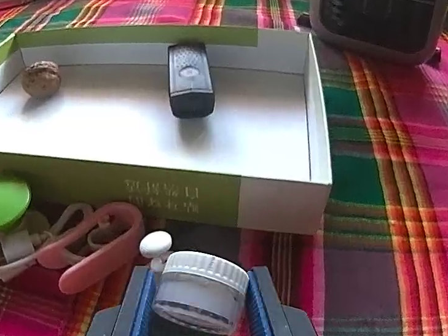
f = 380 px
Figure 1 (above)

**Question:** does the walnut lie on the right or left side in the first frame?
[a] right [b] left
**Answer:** b

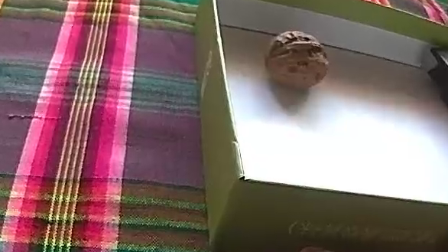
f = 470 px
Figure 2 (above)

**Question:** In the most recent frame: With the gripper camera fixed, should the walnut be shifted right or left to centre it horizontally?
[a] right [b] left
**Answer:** b

